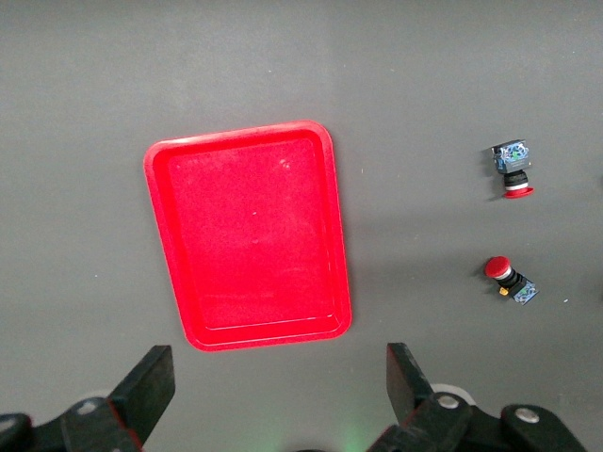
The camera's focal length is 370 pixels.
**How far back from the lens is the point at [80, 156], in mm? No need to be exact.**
534 mm

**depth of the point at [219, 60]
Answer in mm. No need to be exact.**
498 mm

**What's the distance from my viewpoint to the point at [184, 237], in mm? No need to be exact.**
563 mm

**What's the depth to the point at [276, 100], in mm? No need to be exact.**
511 mm

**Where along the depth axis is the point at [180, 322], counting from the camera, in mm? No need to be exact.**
602 mm

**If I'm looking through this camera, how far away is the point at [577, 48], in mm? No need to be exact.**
489 mm

